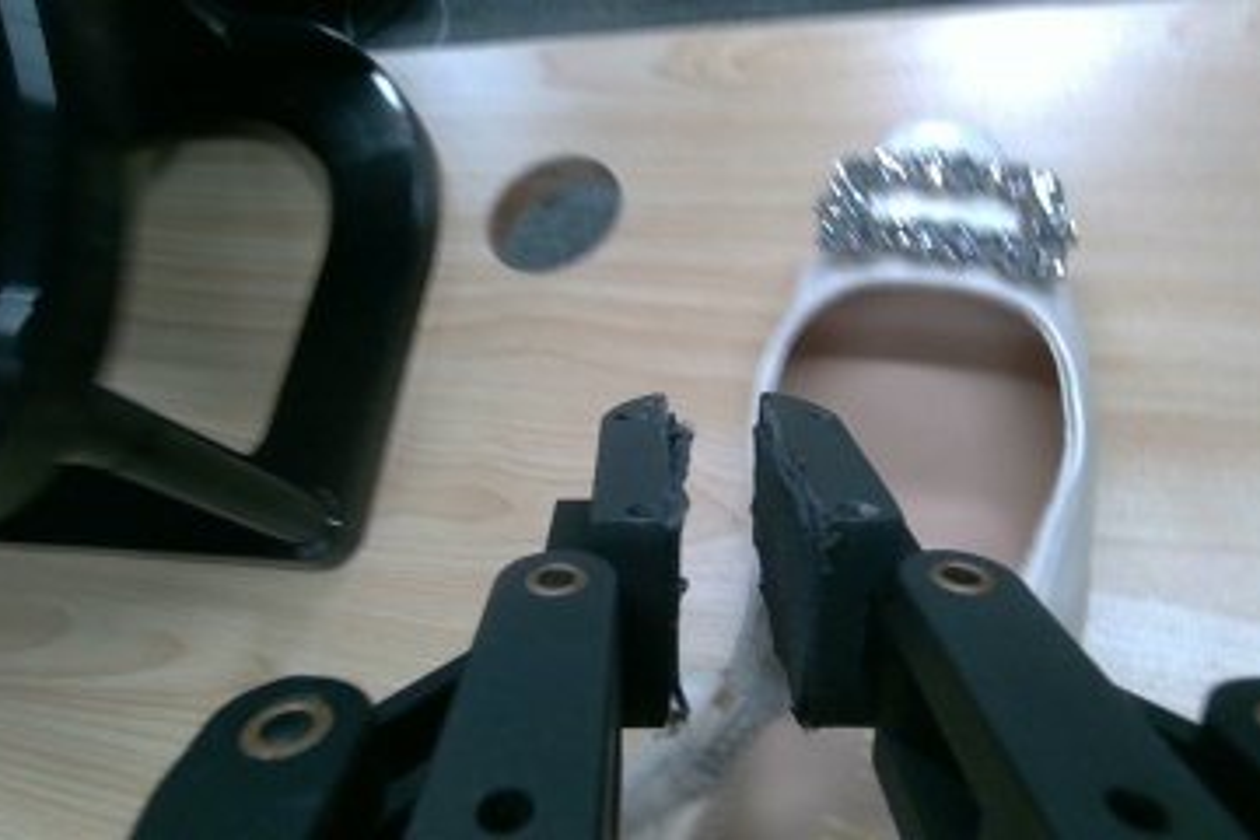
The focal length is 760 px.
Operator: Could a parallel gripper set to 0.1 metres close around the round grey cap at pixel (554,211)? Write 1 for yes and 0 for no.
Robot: 1
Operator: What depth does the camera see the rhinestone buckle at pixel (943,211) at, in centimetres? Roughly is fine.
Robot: 19 centimetres
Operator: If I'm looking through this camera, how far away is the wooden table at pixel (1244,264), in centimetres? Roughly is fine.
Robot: 20 centimetres
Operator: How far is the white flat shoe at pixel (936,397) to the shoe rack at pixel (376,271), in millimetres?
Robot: 184 millimetres
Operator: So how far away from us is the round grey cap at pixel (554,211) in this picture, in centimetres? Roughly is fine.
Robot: 27 centimetres
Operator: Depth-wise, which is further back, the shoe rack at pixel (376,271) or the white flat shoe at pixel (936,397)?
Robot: the shoe rack
